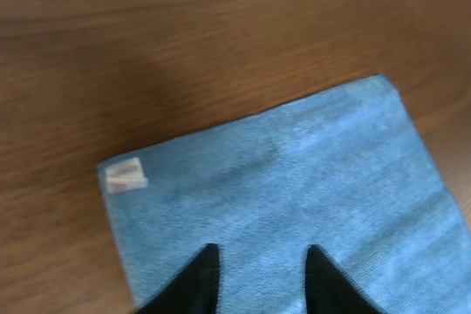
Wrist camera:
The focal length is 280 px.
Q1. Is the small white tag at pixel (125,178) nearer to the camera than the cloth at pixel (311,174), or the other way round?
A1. the small white tag

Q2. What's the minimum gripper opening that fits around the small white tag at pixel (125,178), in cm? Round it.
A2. 2 cm

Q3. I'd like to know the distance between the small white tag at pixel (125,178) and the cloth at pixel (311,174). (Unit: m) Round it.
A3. 0.14 m

